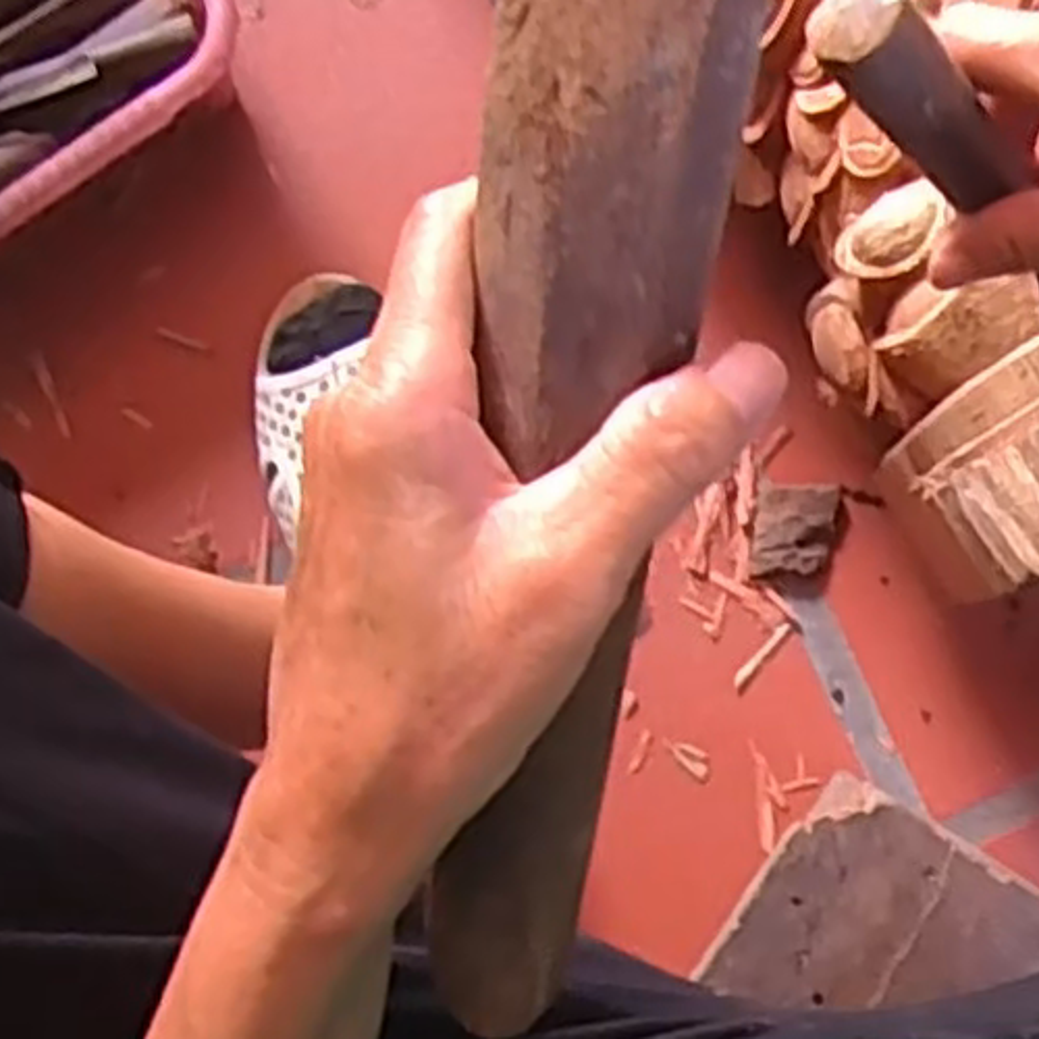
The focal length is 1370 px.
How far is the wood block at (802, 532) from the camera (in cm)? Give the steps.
Endpoints: (796, 484), (796, 578)
Physical span ~ 4.3 cm
Span in the image = 578 - 484 = 94 px
Depth = focal length * physical span / span in the image = 1370 * 4.3 / 94 = 62.7 cm
